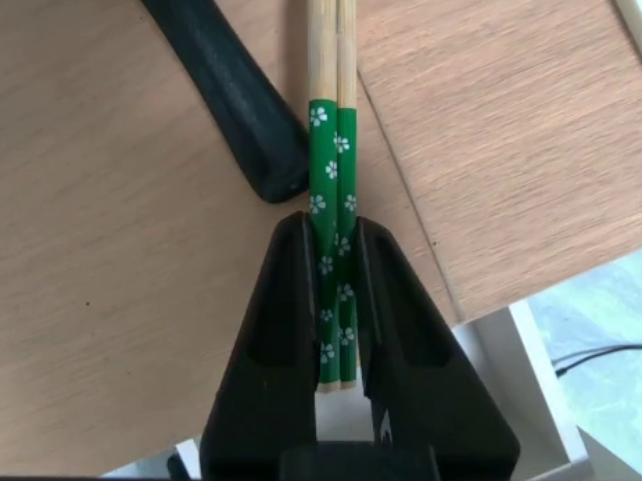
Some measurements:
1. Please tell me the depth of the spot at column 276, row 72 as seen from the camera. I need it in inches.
The depth is 5.3 inches.
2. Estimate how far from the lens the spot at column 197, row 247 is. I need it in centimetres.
Looks like 14.2 centimetres.
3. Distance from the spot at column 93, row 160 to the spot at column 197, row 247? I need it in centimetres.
Straight line: 4.1 centimetres.
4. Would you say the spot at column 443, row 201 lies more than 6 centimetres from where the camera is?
Yes.
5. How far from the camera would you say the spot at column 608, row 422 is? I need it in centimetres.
97.8 centimetres or so.
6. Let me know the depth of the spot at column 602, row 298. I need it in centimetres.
Approximately 97.4 centimetres.
